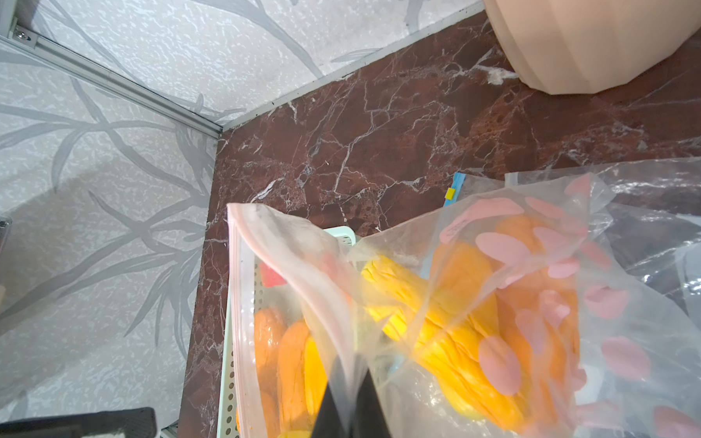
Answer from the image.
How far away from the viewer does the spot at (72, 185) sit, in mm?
Roughly 525 mm.
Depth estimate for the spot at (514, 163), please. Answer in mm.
About 309 mm from the camera.
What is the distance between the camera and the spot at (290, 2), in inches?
Roughly 16.0 in.
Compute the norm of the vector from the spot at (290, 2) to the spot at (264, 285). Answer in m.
0.448 m or so.
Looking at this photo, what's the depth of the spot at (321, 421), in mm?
Looks like 67 mm.
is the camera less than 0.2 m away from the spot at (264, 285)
Yep
